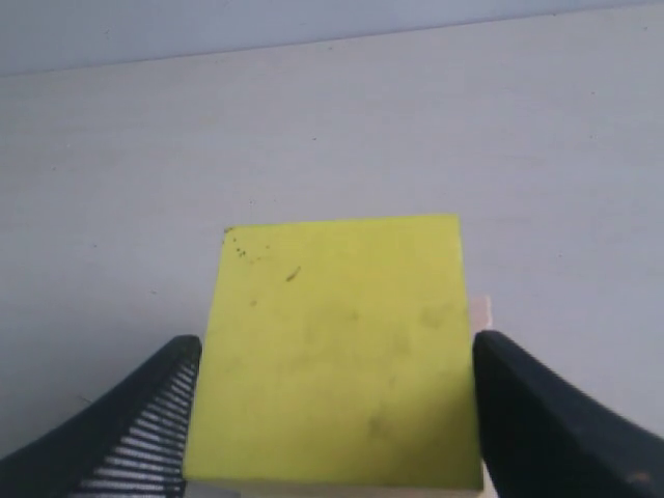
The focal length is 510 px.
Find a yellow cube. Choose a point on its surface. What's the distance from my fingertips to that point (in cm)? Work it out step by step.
Where the fingertips would meet: at (337, 373), depth ~ 12.0 cm
Yellow cube: at (335, 379), depth ~ 10.7 cm
Forward = object depth - fingertip depth = 10.7 - 12.0 = -1.3 cm
Right of the fingertips ~ 0.0 cm
Down from the fingertips ~ -0.2 cm
Straight-line distance = sqrt(forward**2 + right**2 + down**2) = sqrt((-1.3)**2 + 0.0**2 + (-0.2)**2) = 1.3 cm
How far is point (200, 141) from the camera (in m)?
0.428
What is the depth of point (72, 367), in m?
0.324
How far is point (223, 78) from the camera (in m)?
0.477
